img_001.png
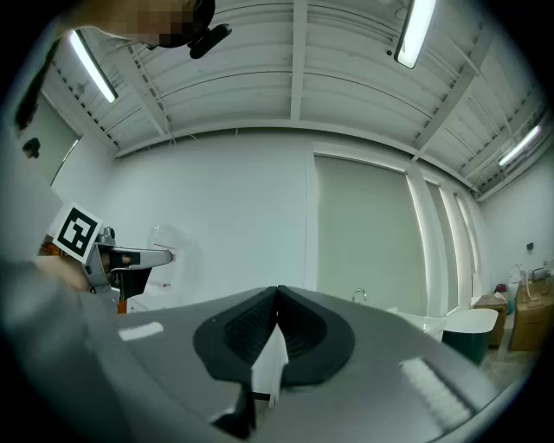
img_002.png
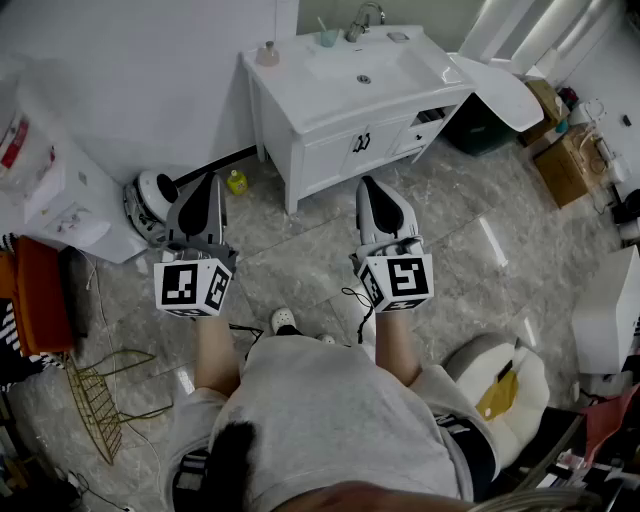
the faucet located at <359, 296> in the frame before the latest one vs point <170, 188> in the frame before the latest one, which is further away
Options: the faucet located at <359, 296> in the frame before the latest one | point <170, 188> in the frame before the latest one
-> point <170, 188> in the frame before the latest one
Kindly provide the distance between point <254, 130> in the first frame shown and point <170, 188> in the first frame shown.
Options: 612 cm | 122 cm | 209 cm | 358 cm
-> 122 cm
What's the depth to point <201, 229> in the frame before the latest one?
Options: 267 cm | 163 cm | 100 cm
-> 100 cm
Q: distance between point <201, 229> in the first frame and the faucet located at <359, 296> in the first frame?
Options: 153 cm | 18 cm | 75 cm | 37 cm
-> 153 cm
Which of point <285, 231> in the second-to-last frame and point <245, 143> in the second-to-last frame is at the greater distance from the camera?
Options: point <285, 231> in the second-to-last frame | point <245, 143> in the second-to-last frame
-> point <245, 143> in the second-to-last frame
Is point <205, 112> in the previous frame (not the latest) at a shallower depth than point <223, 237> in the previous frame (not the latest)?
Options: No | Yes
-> No
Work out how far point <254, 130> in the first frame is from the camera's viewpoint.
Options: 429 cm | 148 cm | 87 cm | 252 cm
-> 148 cm
